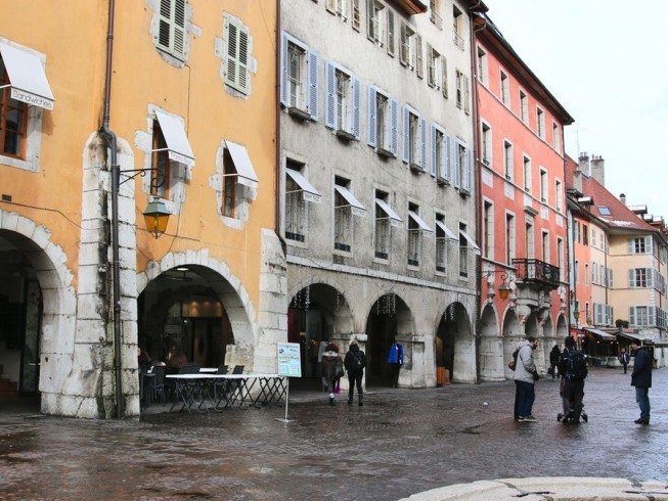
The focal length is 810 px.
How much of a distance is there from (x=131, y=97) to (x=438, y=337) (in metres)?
20.6

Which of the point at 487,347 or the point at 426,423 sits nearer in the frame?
the point at 426,423

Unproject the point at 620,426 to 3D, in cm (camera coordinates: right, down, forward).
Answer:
(521, 321, 1488)

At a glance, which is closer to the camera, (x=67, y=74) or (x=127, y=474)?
(x=127, y=474)

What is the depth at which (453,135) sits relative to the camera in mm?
29624

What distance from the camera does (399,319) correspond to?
84.0 ft

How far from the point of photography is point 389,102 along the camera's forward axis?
25121 millimetres

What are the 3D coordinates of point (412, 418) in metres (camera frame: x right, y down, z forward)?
(1.53, 3.28, 15.84)

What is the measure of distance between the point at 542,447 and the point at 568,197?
39765mm

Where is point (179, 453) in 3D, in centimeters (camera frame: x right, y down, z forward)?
(-191, 252, 1001)

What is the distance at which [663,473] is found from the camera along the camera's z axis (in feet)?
30.7

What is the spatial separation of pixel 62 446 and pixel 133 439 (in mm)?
1195

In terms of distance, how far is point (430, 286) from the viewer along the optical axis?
87.0ft

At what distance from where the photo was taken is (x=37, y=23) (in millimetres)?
13576

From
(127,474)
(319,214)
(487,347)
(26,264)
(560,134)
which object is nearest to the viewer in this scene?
(127,474)

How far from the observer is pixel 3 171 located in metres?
12.8

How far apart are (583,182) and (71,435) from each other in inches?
2307

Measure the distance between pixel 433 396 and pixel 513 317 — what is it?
1253cm

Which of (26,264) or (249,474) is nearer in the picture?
(249,474)

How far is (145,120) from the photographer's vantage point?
50.8 feet

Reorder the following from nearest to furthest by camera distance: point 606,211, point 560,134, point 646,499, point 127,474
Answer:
point 646,499 < point 127,474 < point 560,134 < point 606,211

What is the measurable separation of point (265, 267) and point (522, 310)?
18.4 metres

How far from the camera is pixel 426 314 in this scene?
26.2 meters
